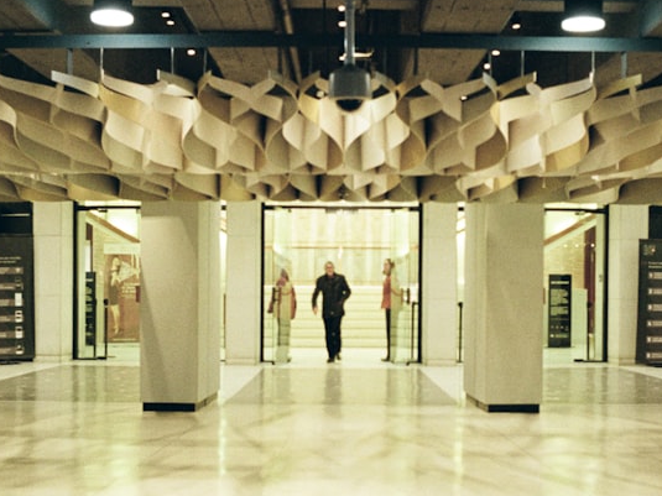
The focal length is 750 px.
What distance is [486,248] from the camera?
332 inches

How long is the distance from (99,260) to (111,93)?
39.3 feet

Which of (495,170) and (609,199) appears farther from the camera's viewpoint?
(609,199)

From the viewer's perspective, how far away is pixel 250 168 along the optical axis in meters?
5.65

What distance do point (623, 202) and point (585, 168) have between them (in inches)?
73.1

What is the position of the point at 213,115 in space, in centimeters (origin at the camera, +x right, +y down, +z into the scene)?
(-78, -88, 505)

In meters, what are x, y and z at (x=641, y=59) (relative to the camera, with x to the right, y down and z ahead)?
(2.47, -1.49, 6.08)

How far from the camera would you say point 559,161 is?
569 cm

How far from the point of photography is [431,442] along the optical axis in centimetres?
666

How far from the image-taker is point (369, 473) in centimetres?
543

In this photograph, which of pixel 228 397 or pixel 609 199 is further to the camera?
pixel 228 397

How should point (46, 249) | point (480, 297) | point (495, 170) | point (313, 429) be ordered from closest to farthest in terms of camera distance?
point (495, 170) < point (313, 429) < point (480, 297) < point (46, 249)

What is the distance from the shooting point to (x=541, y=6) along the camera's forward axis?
545 centimetres

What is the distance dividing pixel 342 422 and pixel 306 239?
1773 cm

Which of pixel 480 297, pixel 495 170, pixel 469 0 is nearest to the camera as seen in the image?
pixel 469 0

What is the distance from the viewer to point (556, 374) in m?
12.4

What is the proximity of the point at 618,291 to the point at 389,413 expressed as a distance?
7.77 m

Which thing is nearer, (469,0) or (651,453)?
(469,0)

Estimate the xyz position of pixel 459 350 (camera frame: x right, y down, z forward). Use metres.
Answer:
(2.43, 1.95, 14.11)

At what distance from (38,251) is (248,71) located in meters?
9.34

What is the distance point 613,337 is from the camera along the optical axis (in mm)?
14172

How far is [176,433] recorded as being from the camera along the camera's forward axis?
274 inches

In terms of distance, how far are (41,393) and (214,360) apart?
242 cm
